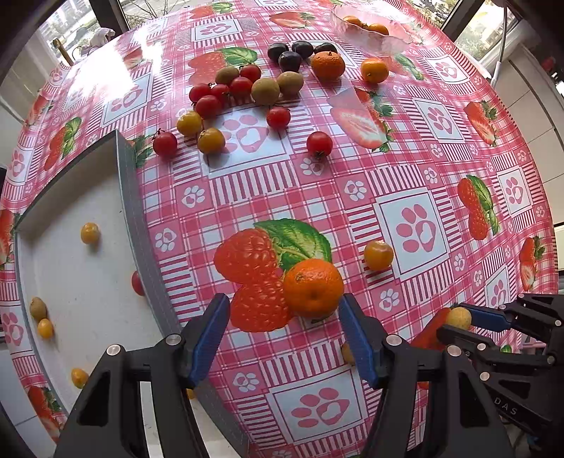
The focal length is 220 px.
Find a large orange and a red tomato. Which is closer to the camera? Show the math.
Large orange: at (314, 288), depth ~ 12.6 cm
Red tomato: at (279, 115), depth ~ 16.2 cm
Compare the depths: 12.6 < 16.2
Answer: large orange
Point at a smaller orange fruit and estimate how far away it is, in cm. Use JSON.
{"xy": [379, 253], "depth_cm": 14.7}
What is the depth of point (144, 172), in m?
0.162
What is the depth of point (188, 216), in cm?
15.9
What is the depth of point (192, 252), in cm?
15.5
